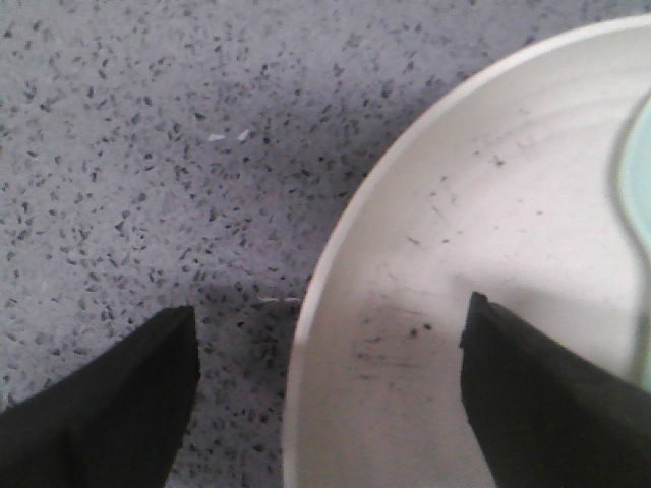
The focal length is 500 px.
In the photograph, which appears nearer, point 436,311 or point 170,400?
point 170,400

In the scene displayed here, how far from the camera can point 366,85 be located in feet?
0.480

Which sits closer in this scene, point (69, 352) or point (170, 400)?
point (170, 400)

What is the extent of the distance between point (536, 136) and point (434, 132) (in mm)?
34

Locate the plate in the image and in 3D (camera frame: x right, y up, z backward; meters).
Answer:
[448,259], at (0.033, -0.010, -0.136)

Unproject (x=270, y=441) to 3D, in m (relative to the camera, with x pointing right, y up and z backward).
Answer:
(-0.015, -0.058, -0.132)

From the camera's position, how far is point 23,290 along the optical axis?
0.140 meters

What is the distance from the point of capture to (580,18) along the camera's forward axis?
151mm

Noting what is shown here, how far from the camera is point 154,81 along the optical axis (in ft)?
0.485

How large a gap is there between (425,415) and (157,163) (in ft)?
0.334

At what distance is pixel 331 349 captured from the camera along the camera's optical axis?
0.441 ft

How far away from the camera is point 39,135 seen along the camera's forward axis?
146 millimetres

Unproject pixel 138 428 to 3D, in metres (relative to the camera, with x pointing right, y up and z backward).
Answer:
(-0.031, -0.034, -0.082)

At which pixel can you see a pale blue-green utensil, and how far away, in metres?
(636, 203), 0.132 metres

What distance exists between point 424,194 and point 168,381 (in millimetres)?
77

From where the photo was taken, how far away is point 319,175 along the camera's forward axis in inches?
5.62

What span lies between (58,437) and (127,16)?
0.127 m

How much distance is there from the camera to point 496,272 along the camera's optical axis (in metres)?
0.137
